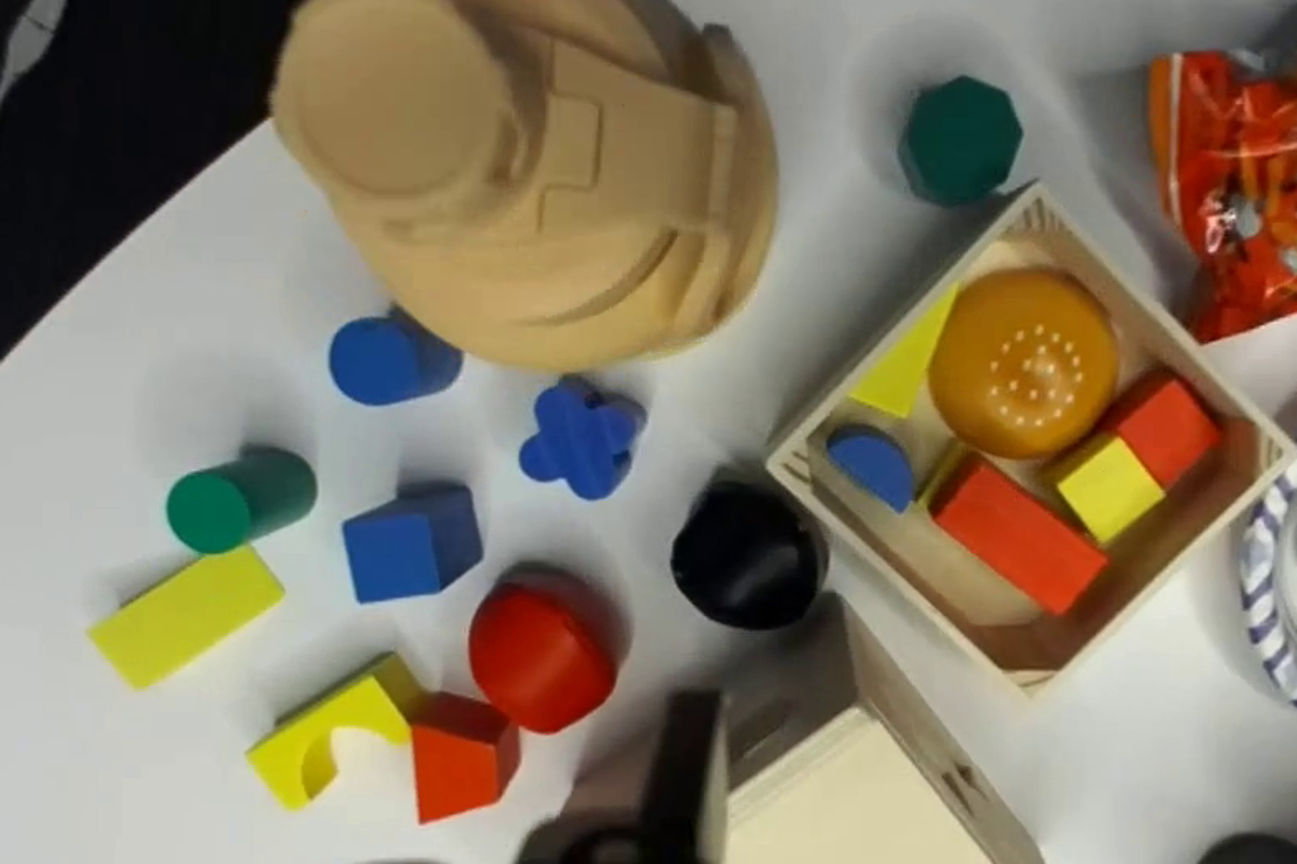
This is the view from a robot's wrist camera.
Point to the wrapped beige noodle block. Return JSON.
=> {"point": null}
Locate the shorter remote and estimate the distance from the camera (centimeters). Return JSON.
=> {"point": null, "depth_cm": null}
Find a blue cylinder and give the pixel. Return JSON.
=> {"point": [395, 362]}
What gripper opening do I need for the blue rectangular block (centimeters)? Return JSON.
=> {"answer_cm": 3.7}
